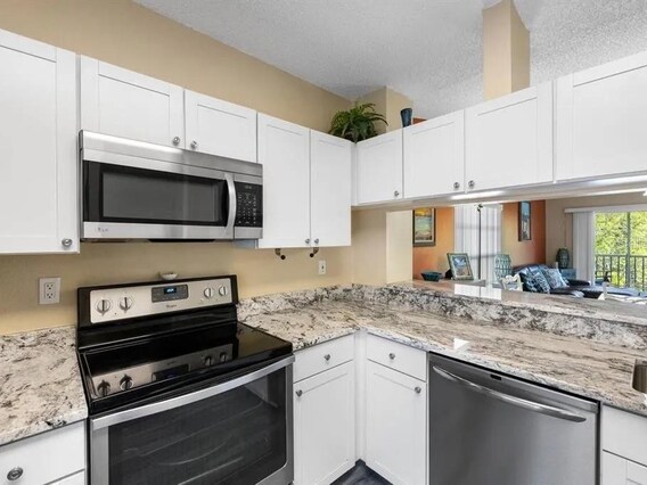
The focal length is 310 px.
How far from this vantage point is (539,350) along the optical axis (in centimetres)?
147

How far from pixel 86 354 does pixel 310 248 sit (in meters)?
1.53

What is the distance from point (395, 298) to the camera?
7.82ft

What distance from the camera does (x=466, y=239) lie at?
4.16m

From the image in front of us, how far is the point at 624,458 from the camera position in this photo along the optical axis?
41.1 inches

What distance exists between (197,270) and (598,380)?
6.34 feet

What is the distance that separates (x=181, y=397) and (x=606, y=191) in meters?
2.15

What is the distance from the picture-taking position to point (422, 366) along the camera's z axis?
5.33ft

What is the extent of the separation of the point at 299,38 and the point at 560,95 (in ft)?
4.79

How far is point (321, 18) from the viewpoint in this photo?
1.76 m

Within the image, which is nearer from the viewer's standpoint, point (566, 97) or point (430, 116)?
point (566, 97)

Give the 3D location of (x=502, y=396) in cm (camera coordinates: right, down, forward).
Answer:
(74, 64, 130)

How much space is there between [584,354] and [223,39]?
8.49 feet

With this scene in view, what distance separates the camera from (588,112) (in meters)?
1.37

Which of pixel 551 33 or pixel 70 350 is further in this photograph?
pixel 551 33

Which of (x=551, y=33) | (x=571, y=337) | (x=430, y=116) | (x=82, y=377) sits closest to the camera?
(x=82, y=377)

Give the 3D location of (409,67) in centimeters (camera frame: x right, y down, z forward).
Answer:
(62, -127, 227)

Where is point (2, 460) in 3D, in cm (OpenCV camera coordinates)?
(-86, 59, 82)

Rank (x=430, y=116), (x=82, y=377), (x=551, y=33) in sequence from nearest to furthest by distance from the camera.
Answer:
1. (x=82, y=377)
2. (x=551, y=33)
3. (x=430, y=116)

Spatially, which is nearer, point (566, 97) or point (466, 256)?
point (566, 97)

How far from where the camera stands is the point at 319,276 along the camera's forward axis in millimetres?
2529

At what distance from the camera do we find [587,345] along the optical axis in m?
1.53

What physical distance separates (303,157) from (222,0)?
0.91 metres
